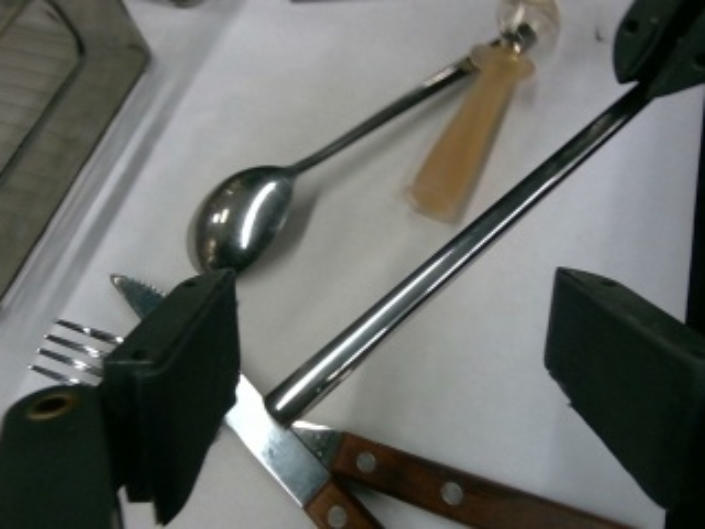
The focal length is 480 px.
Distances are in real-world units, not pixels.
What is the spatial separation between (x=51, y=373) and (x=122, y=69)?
0.133m

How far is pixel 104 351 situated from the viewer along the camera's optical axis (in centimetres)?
17.8

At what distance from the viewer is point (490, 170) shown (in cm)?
19.2

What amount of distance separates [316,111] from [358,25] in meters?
0.054

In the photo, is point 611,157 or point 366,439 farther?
point 611,157

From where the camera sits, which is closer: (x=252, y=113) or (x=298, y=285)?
(x=298, y=285)

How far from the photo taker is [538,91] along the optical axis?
205 mm

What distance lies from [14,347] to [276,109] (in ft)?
0.467

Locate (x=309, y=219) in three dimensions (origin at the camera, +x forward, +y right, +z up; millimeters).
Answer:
(191, -17, 18)

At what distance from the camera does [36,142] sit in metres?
0.182

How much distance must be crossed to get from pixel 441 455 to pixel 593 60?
179 mm

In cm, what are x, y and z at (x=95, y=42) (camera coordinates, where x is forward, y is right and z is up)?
(19.5, -10.5, 9.1)

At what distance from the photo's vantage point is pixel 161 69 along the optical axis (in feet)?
0.755

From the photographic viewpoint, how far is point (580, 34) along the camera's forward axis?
21.5cm

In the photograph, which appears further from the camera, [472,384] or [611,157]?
[611,157]

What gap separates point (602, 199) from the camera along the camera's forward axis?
183 mm

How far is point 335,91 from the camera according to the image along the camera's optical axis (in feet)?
0.706
